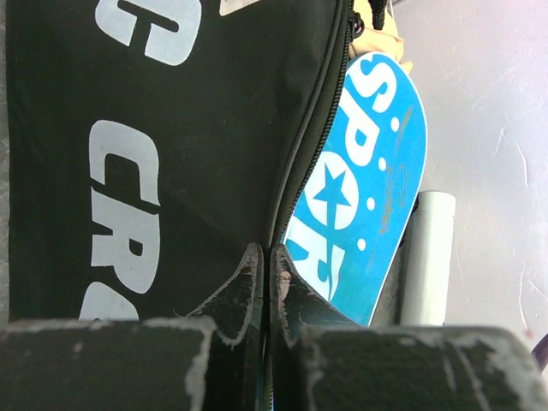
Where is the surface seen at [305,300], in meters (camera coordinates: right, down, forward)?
(0.007, 0.023, 0.089)

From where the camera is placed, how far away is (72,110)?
20.5cm

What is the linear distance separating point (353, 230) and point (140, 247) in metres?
0.341

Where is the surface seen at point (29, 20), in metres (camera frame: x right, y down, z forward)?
(-0.142, -0.107, 0.213)

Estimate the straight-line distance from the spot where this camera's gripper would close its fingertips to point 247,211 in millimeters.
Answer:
21

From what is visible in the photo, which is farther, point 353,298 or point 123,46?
point 353,298

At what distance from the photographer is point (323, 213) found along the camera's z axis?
1.481ft

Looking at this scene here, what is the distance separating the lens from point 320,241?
0.445m

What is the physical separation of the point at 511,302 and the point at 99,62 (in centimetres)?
73.3

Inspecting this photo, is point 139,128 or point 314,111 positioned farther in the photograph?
point 139,128

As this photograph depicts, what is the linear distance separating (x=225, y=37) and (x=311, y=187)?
0.963 ft

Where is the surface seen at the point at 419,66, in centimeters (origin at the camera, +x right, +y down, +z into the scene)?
(27.5, -26.2, 69.6)

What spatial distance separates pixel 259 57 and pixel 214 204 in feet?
0.214

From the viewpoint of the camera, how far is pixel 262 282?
0.104 metres

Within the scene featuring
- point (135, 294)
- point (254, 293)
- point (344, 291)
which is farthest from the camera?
point (344, 291)

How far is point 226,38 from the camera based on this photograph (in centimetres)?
15.7

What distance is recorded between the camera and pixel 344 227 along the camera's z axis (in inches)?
18.72

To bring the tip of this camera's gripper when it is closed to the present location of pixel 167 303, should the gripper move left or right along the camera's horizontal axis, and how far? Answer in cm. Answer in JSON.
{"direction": "left", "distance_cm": 5.2}

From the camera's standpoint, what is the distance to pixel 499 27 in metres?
0.600

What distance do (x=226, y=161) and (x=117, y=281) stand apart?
9.9 centimetres

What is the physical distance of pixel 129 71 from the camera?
0.594ft

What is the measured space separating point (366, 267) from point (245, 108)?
1.270 feet

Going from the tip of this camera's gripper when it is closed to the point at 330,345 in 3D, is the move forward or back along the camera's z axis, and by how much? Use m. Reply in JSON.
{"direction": "back", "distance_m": 0.117}

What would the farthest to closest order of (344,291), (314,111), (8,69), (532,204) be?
(532,204) > (344,291) > (8,69) > (314,111)

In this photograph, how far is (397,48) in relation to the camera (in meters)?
0.618

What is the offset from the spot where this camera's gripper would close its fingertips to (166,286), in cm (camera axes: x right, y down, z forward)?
(-5.2, 2.2, 3.8)
